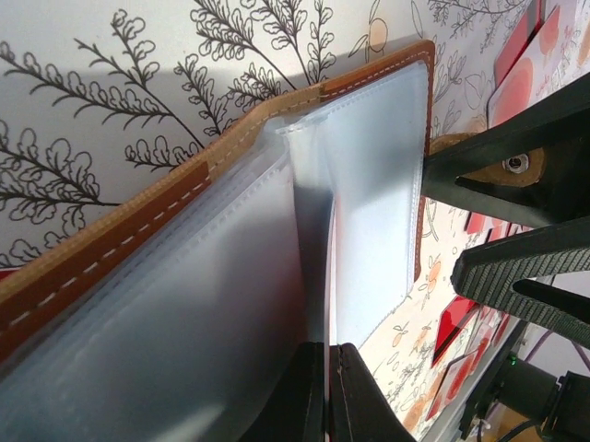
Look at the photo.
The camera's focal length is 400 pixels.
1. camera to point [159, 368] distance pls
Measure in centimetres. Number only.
6.8
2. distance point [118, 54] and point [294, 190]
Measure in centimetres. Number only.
4.4
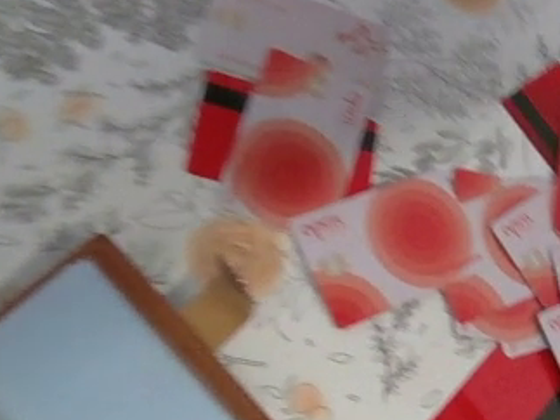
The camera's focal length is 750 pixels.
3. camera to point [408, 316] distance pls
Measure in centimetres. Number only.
33.4
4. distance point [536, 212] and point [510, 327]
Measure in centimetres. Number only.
6.4
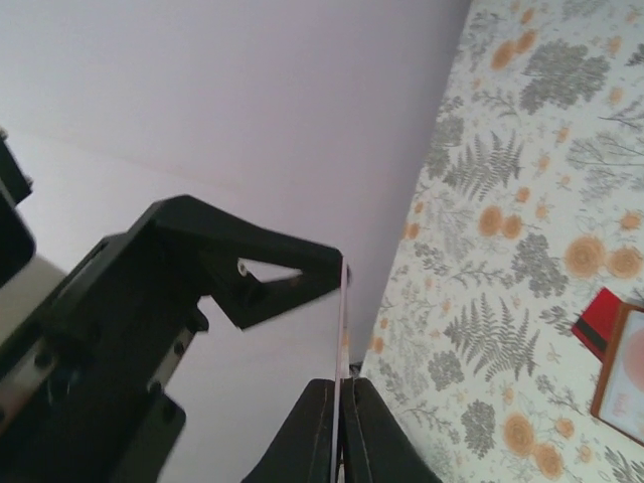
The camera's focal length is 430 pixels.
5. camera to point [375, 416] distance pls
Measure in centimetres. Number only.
7.1
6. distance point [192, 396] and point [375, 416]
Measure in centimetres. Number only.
76.6
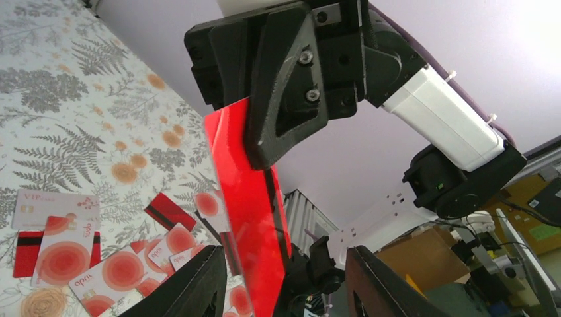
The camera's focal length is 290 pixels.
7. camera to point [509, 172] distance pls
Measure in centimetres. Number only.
33.3
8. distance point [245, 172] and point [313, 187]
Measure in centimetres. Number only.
77.2
